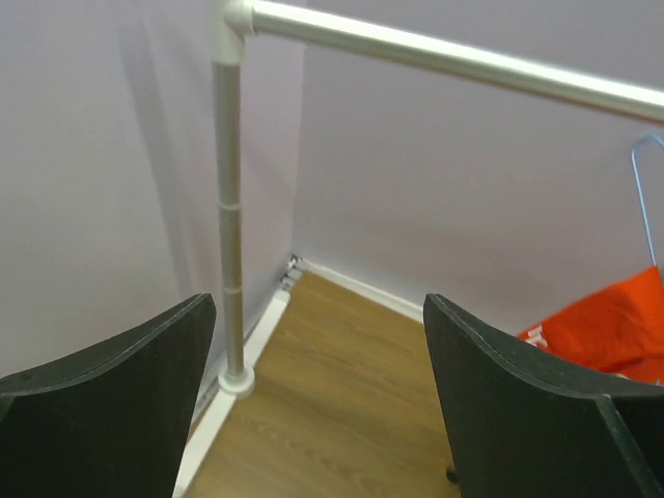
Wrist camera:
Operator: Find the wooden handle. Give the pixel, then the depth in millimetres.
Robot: I don't see any wooden handle in this image.
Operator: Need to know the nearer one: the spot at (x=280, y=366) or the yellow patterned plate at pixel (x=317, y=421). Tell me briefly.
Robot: The camera can't see the yellow patterned plate from here.
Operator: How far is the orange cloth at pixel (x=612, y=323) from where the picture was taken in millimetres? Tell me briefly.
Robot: The orange cloth at pixel (x=612, y=323) sits about 435 mm away.
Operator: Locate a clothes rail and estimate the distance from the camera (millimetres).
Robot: (x=229, y=208), 378 mm
